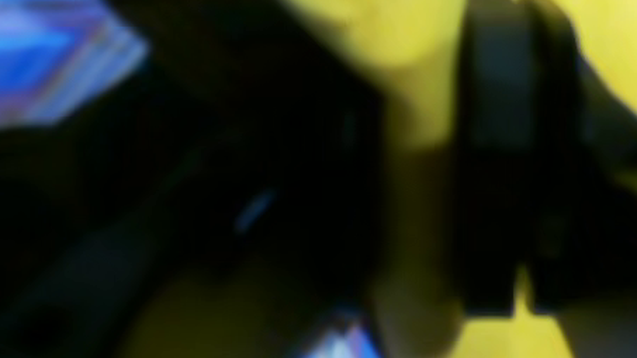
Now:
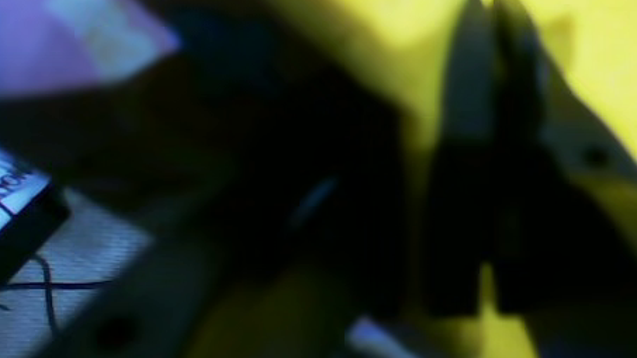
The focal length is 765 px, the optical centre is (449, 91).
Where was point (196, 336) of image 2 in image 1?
on the gripper
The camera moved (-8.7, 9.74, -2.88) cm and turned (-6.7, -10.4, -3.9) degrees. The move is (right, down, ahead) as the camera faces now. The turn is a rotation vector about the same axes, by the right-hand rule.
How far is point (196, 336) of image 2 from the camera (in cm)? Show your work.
In image 1: it moves with the camera, so can't triangulate
Depth ≈ 6.4 cm
